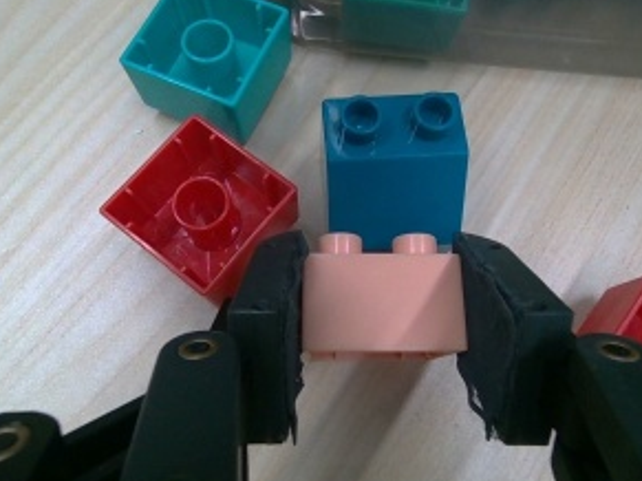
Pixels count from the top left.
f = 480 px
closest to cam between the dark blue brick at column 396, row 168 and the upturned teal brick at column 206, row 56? dark blue brick
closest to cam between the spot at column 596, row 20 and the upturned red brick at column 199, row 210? upturned red brick at column 199, row 210
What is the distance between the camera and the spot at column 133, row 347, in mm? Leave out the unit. 122
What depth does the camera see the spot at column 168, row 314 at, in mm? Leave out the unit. 124
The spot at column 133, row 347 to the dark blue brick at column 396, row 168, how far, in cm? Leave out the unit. 7.9
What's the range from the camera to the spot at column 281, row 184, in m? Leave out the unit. 0.110
